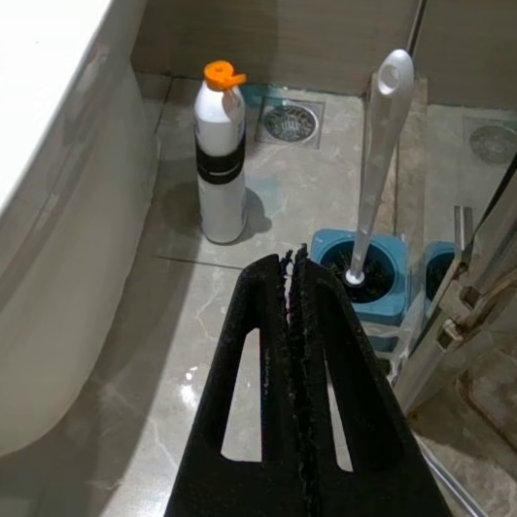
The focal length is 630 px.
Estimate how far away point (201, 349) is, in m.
0.804
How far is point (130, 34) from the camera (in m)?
0.558
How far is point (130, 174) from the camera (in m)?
0.819
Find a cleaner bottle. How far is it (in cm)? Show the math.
Pixel: (222, 151)
Opposite edges: (195, 152), (245, 152)
Apparent size = 245 − 195 = 50 px
Physical size ≈ 5.9 cm
Depth = focal length × physical size / apparent size = 630 × 5.9 / 50 = 74.3 cm
